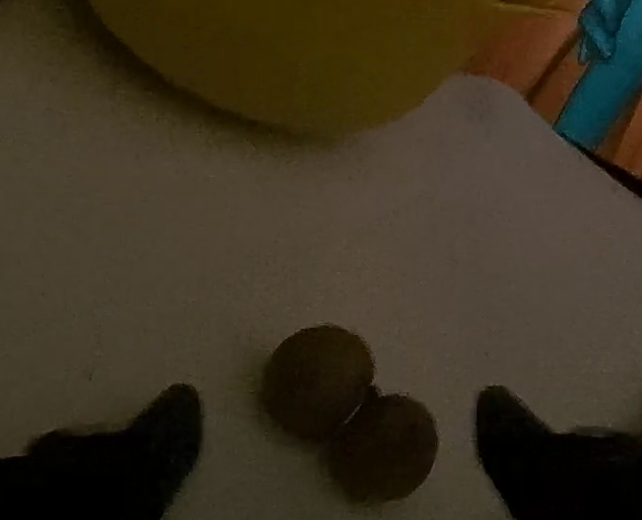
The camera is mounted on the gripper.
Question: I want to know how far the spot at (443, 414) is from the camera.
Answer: roughly 22.2 cm

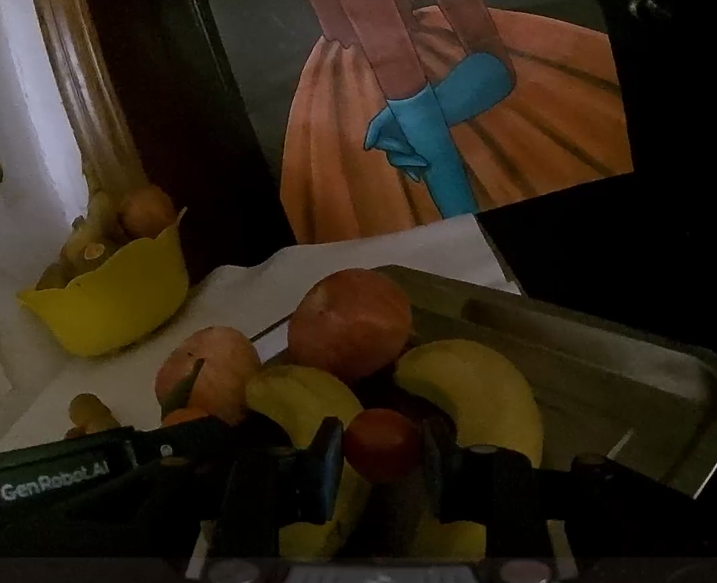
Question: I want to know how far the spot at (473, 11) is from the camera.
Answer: roughly 67.2 cm

